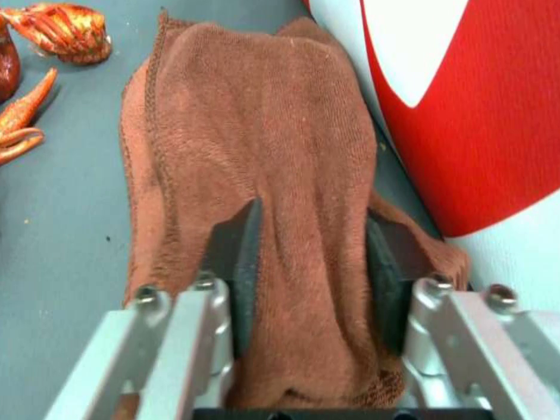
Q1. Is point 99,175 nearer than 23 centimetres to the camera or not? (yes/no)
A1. Yes.

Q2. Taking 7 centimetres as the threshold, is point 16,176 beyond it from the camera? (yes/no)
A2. Yes.

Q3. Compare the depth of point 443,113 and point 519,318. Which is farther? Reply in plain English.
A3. It would be point 443,113.

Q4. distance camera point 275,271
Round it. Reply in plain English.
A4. It's roughly 11 centimetres from the lens.

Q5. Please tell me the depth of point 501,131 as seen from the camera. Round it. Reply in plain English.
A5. It's roughly 9 centimetres from the lens.

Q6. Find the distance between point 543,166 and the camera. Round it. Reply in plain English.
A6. Depth: 9 centimetres.

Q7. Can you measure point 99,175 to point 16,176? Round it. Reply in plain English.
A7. Just about 4 centimetres.

